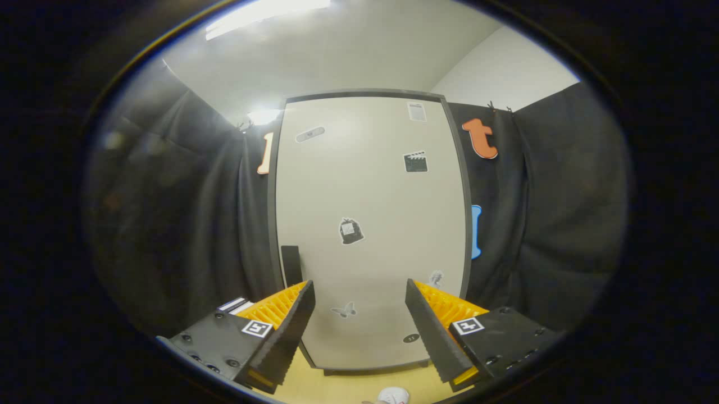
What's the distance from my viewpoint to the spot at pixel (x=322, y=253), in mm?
281 millimeters or so.

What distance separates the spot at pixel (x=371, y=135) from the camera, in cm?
Estimated at 29.5 centimeters.

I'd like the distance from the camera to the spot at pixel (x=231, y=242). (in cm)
72.1 centimeters from the camera.

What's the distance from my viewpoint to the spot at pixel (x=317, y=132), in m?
I'd say 0.293 meters.

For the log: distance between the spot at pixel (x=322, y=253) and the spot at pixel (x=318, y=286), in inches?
About 2.7 inches, straight-line.

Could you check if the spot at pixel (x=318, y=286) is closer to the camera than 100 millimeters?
No

